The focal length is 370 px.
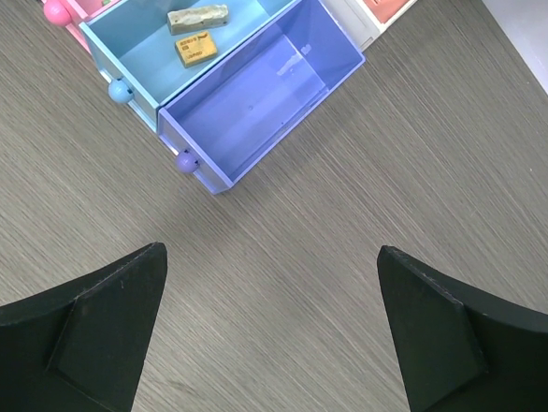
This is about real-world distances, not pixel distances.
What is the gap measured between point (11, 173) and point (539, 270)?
574mm

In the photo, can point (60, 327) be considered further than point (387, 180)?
No

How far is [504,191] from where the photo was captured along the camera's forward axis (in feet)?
1.450

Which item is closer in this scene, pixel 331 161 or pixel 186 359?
pixel 186 359

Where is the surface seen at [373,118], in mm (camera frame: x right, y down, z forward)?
(108, -95, 396)

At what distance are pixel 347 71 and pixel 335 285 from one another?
0.672 feet

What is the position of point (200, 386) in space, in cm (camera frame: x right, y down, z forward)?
(-6.5, 16.0, 32.3)

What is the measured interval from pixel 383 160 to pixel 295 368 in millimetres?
232

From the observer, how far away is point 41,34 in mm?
308

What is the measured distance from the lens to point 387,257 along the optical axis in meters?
0.136

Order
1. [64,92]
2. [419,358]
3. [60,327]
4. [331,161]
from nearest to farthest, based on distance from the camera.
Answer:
[60,327] < [419,358] < [64,92] < [331,161]

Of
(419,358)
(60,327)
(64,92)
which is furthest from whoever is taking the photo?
(64,92)

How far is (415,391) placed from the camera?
0.108m

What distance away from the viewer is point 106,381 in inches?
3.88

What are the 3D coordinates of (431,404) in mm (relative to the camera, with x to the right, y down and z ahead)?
(42, 53, 96)

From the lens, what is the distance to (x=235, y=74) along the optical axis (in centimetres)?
35.3

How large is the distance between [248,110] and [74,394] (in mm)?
302

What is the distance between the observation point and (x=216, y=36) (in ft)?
1.136

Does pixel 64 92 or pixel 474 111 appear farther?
pixel 474 111

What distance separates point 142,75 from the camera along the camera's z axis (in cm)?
32.6

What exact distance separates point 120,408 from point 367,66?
38.9 centimetres

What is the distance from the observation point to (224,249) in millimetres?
338

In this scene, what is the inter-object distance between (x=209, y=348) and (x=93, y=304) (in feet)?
0.846
